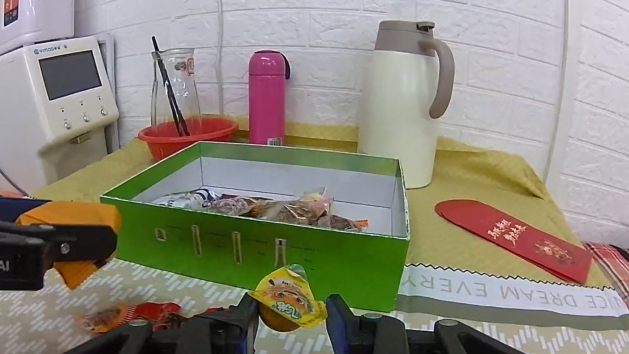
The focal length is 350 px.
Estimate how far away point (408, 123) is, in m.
0.483
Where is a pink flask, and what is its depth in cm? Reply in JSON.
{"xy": [267, 65], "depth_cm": 54.2}
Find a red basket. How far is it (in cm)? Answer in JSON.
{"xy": [164, 142], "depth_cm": 53.7}
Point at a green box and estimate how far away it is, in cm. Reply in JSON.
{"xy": [228, 249], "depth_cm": 27.9}
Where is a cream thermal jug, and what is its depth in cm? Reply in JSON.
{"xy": [409, 81], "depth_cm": 46.1}
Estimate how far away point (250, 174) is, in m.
0.477
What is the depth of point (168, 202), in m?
0.343
